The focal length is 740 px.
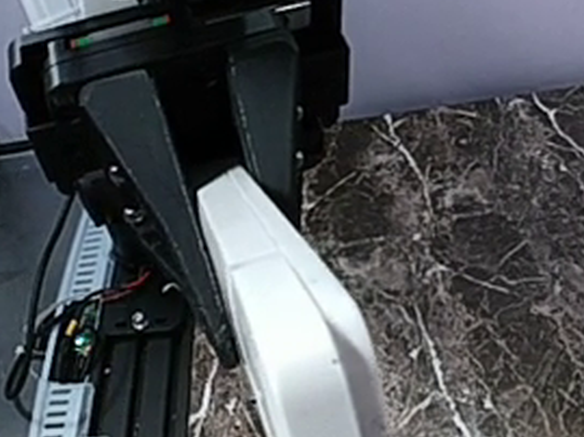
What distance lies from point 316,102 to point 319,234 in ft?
1.467

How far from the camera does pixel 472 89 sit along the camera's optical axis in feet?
2.685

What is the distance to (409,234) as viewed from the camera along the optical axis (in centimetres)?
64.5

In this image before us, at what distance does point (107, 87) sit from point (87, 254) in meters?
0.525

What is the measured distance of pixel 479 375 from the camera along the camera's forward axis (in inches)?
20.80

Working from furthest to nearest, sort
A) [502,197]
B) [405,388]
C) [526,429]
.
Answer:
[502,197]
[405,388]
[526,429]

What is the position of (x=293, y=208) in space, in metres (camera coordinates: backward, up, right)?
(-0.187, 0.002, 0.000)

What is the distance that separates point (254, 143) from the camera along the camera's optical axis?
18.9 cm

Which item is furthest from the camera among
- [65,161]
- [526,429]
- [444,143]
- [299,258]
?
[444,143]

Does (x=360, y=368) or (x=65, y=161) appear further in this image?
(x=65, y=161)

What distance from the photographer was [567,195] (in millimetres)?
643

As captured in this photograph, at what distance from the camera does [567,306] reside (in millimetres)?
555

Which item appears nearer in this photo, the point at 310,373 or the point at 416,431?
the point at 310,373

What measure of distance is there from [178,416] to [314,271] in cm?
46.0

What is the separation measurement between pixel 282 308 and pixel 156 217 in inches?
3.39

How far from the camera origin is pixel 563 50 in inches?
30.96

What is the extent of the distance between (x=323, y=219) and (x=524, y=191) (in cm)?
18.7

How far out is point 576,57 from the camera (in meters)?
0.792

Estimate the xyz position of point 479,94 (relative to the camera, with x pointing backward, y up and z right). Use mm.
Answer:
(-823, 141, 215)

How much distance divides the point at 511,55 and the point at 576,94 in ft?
0.290

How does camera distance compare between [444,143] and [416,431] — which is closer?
[416,431]

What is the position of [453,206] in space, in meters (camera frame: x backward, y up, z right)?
(-0.660, 0.010, 0.146)

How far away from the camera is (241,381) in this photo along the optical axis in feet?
1.833
